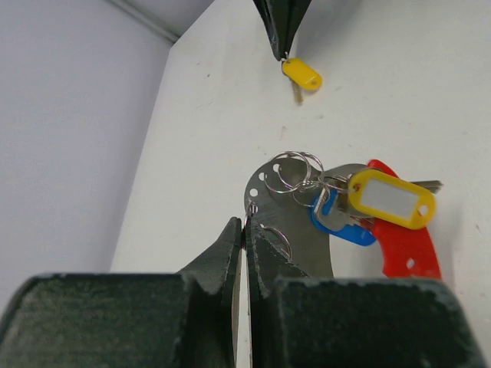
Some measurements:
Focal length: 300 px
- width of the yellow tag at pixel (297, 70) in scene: 0.020 metres
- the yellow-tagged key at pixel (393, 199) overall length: 0.045 metres
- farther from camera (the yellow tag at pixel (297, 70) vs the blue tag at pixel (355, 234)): the yellow tag
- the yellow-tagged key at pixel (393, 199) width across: 0.020 metres
